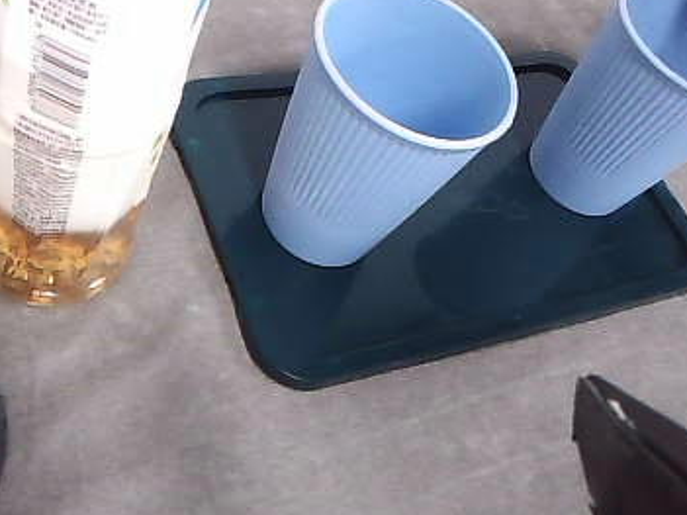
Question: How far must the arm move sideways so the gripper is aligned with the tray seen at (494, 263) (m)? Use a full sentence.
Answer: The arm's lateral step to align the jaws with the tray seen at (494, 263) is 0.10 metres to the right.

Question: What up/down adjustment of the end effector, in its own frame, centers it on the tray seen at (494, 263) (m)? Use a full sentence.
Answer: The gripper's vertical error to the tray seen at (494, 263), expressed in its own frame, is 0.11 metres down.

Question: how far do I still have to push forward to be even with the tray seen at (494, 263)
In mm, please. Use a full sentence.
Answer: Depth-wise, along the approach, the tray seen at (494, 263) lies in front of the fingers by 283 millimetres.

